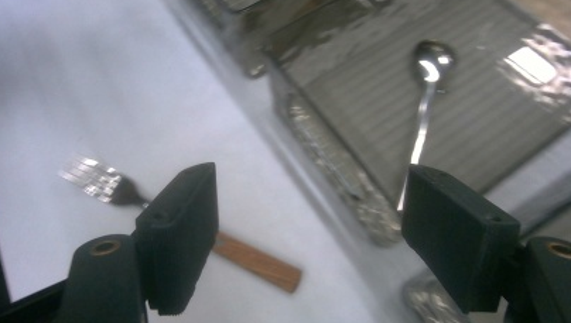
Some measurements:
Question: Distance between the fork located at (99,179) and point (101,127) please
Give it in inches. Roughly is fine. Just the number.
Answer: 2

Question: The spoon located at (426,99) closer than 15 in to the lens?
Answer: yep

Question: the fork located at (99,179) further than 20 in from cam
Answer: nope

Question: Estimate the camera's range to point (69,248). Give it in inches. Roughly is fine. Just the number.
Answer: 9

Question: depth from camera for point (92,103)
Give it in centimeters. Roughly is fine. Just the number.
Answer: 28

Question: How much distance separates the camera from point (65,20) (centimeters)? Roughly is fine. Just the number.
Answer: 32

